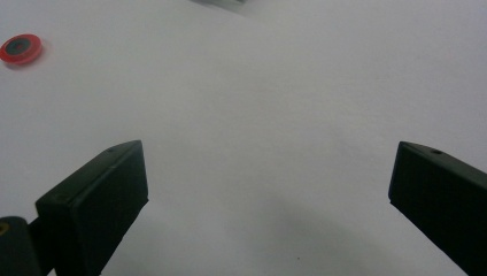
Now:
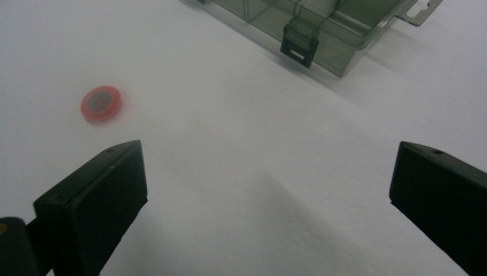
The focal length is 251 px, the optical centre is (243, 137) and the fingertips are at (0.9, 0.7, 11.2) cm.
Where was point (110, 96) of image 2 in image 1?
[30, 42]
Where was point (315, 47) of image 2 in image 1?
out of view
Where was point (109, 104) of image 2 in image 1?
[28, 48]
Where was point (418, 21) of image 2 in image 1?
out of view
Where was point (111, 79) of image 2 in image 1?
[32, 27]
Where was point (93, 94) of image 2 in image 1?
[12, 41]
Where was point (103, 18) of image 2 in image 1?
out of view
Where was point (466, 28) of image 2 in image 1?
out of view
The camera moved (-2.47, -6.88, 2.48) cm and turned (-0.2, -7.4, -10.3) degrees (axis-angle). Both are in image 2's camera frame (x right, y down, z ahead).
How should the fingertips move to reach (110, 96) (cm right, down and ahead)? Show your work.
In image 1: (30, 42)
Lens distortion: small
Corrected for the turn = (30, 42) rotated by (0.2, 7.4, 10.3) degrees = (98, 19)
Shift in y = 19 − 96 = -77 px
Pixels from centre = 19 − 137 = -118 px
Depth = (focal length × move down − pixels from centre × move ahead) / shift = (251 × (-6.88) − (-118) × 2.48) / (-77) = (-1726.88 − (-292.64)) / (-77) = -1434.24 / (-77) = 18.6 cm
Right of the camera = (x − centre x) × depth / focal length = (110 − 243) × 18.6 / 251 = -9.9 cm
Down from the camera = (y − centre y) × depth / focal length = (96 − 137) × 18.6 / 251 = -3.0 cm
Offset = (right, down, depth) − fingertips = (-9.9, -3.0, 18.6) − (0.9, 0.7, 11.2) = (-10.8, -3.7, 7.4) cm
Between the fingers? no
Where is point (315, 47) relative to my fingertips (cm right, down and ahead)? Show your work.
In image 1: out of view, so can't triangulate
Depth ≈ 17.2 cm
Right of the camera = (x − centre x) × depth / focal length = (315 − 243) × 17.2 / 251 = 4.9 cm
Down from the camera = (y − centre y) × depth / focal length = (47 − 137) × 17.2 / 251 = -6.2 cm
Offset = (right, down, depth) − fingertips = (4.9, -6.2, 17.2) − (0.9, 0.7, 11.2) = (4.0, -6.9, 6.0) cm
Between the fingers? no
